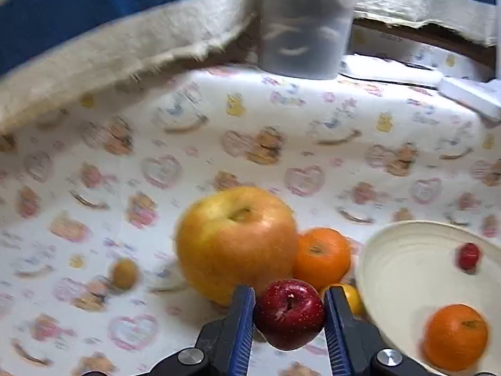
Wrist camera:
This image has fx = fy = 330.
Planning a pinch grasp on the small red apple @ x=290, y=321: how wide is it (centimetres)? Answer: Roughly 2.5 cm.
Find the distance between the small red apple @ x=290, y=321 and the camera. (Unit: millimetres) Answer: Roughly 105 mm.
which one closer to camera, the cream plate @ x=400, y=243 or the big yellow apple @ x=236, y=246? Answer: The big yellow apple.
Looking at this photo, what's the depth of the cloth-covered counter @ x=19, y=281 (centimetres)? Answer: Roughly 21.0 cm.
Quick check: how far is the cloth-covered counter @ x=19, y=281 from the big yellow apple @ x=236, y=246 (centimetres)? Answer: Roughly 20.5 cm.
